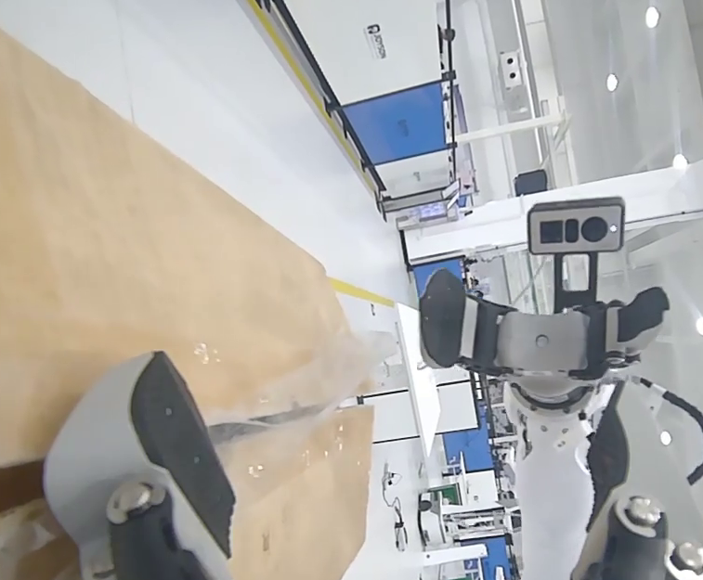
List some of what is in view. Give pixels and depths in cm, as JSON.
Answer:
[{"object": "box", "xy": [26, 243], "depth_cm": 11.8}]

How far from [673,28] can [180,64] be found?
5.54 metres

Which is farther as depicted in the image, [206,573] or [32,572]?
[32,572]

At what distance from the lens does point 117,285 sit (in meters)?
0.14

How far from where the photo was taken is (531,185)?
18.438 ft

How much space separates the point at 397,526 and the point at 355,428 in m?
3.77

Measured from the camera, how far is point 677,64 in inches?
190.82

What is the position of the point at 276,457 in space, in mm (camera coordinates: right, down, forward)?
(-37, 82, 210)

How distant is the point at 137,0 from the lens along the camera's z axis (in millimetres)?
1626

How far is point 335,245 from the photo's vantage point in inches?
134.11

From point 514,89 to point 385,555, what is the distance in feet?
18.96

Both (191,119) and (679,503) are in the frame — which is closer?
(679,503)

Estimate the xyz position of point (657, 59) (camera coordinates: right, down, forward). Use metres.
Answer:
(3.514, -2.693, 5.112)

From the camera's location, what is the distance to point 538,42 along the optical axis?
19.963 feet

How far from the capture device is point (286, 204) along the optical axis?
2613mm

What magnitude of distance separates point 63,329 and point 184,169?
10.5 centimetres

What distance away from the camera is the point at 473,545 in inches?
162.32

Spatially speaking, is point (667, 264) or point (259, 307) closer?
point (259, 307)
